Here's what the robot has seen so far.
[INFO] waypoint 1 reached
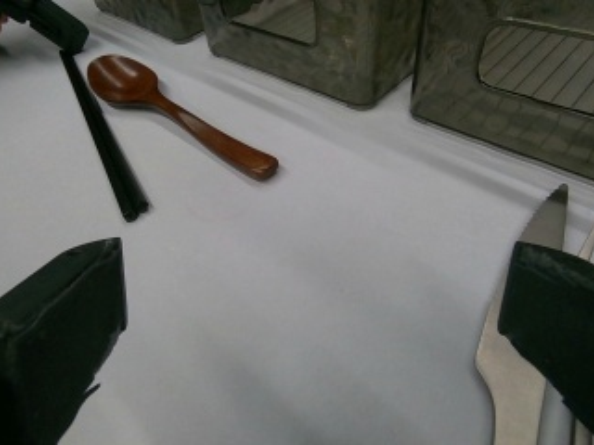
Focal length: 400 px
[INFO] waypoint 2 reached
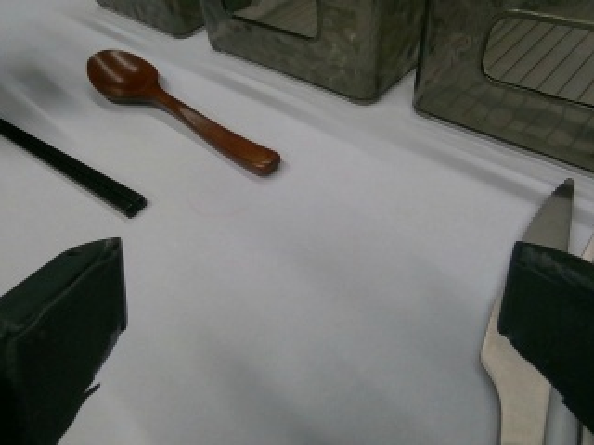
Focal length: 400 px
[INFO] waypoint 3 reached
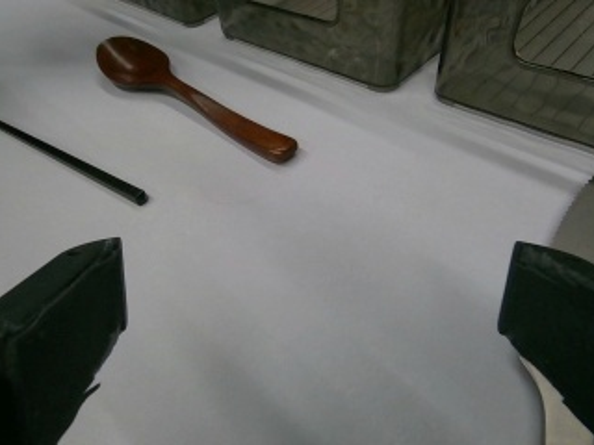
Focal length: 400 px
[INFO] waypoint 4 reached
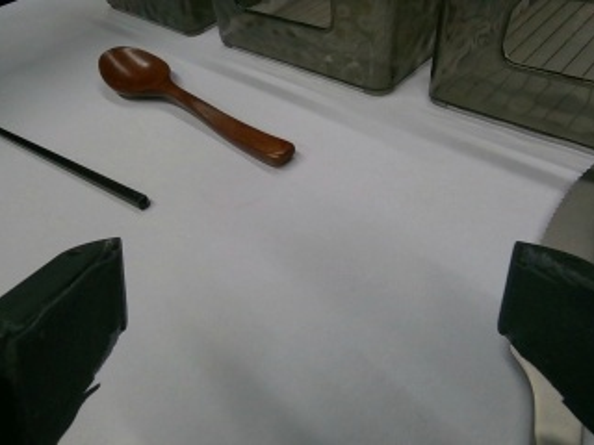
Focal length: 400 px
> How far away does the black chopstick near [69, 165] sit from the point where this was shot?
roughly 221 mm
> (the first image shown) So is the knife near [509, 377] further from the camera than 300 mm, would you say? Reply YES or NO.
NO
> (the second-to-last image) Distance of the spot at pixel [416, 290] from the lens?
roughly 147 mm
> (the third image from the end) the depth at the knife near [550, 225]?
roughly 167 mm
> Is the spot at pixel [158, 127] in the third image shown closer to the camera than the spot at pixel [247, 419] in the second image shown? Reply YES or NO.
NO
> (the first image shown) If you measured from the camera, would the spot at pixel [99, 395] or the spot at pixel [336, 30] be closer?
the spot at pixel [99, 395]
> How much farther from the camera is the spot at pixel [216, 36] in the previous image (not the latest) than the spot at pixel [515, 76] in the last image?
110 mm
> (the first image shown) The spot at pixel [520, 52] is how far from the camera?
roughly 244 mm
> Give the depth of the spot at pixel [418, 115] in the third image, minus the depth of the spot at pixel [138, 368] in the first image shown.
64 mm
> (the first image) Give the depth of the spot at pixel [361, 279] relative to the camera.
roughly 165 mm
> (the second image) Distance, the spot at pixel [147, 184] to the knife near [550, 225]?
roughly 187 mm
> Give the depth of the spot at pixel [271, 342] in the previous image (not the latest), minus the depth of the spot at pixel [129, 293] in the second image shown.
-28 mm
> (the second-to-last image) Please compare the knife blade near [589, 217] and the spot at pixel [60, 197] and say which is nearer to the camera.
the knife blade near [589, 217]
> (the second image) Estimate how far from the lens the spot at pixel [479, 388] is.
roughly 133 mm
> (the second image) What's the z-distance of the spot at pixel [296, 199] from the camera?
roughly 194 mm
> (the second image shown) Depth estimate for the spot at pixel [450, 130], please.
roughly 217 mm
